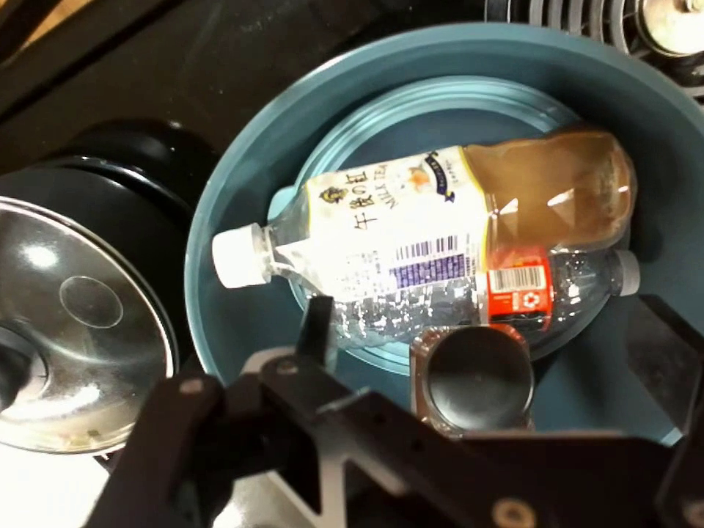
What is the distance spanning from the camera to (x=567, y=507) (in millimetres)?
79

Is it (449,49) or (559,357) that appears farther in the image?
(559,357)

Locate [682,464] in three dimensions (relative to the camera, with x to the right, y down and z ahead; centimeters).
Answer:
(4.8, 2.9, 7.5)

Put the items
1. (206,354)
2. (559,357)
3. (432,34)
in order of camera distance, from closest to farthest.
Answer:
(432,34) → (206,354) → (559,357)

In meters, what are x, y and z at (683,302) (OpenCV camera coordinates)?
(0.194, 0.023, 0.304)

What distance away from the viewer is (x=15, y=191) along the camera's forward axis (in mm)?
320

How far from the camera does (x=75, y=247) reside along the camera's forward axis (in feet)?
1.016

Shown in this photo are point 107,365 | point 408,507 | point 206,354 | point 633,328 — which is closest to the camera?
point 408,507

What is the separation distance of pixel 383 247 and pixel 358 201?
0.026 metres

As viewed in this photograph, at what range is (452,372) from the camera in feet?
0.641

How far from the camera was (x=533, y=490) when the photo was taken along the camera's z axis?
72 millimetres

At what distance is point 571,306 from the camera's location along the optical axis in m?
0.315

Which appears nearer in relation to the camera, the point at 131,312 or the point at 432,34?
the point at 432,34

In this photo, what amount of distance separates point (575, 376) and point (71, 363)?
326 millimetres

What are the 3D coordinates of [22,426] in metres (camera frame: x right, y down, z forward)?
(-0.220, 0.109, 0.375)

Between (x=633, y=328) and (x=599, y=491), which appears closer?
(x=599, y=491)

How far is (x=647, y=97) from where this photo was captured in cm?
24.4

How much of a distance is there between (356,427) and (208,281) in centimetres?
22.5

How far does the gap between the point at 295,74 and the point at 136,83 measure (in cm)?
10.7

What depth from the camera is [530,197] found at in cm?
26.8

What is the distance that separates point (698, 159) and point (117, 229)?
1.047ft

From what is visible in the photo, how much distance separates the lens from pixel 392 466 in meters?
0.080

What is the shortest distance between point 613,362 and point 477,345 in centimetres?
19.8
